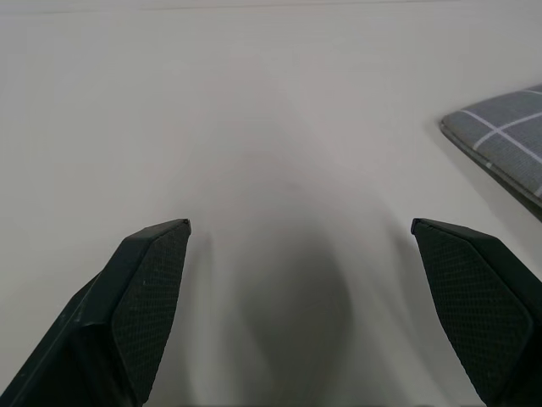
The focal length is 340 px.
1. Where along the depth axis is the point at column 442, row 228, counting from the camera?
Approximately 0.086 meters.
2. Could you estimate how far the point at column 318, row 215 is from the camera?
Approximately 0.130 meters.
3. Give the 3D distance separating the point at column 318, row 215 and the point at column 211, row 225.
Approximately 0.041 meters.
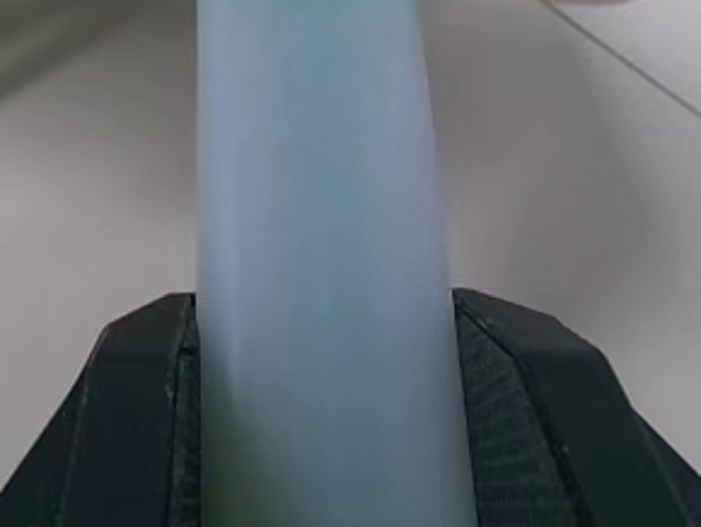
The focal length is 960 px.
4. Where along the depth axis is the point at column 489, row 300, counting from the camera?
Approximately 0.092 meters.
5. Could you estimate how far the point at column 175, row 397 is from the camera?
Approximately 0.071 meters.
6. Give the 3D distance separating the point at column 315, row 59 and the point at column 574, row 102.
Approximately 0.172 meters.
